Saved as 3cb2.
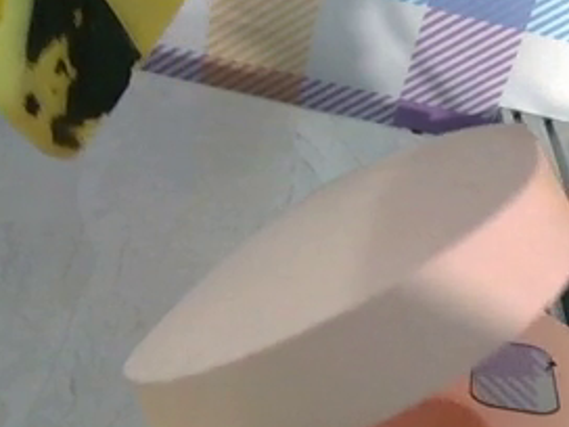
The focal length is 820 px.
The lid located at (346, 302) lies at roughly 57 mm from the camera.
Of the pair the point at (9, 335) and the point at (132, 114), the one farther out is the point at (132, 114).
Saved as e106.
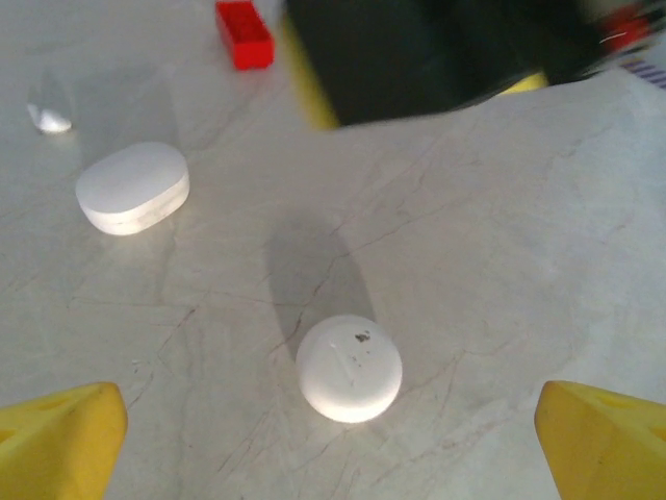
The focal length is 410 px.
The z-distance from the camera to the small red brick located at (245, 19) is 321 mm.
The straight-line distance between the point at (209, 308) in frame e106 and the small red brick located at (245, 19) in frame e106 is 241 mm.
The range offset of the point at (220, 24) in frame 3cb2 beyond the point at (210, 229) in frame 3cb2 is 190 mm.
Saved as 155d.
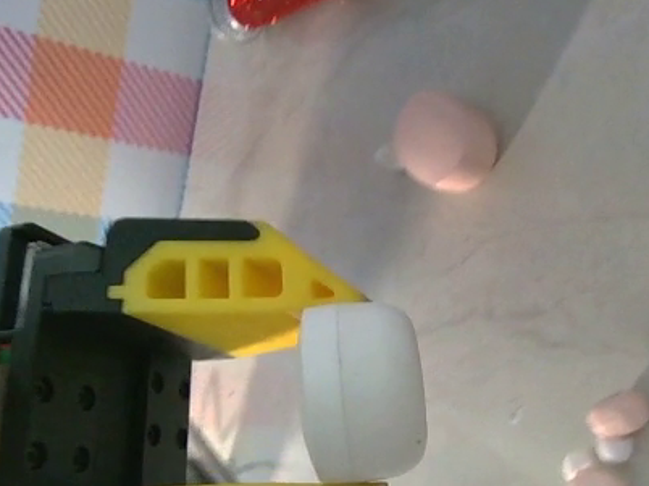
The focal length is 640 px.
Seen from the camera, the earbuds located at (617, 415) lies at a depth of 216 mm.
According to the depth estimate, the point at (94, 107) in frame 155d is 708 mm from the camera.
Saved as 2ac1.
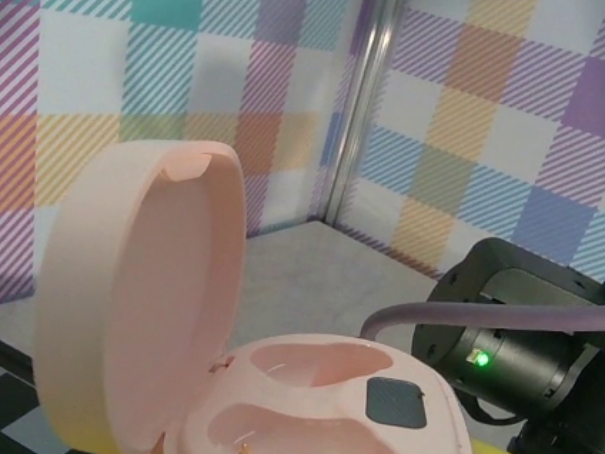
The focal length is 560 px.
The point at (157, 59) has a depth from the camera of 582 mm.
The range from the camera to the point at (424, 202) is 878 mm.
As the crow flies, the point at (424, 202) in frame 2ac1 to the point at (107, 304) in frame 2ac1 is 844 mm.
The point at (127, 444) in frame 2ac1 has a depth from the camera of 72 mm.
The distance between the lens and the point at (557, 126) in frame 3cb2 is 709 mm.
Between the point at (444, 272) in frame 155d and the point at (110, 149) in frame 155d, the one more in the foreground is the point at (444, 272) in frame 155d.
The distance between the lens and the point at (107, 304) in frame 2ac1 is 63 mm.
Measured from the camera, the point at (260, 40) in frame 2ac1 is 691 mm away.
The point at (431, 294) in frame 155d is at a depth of 329 mm.
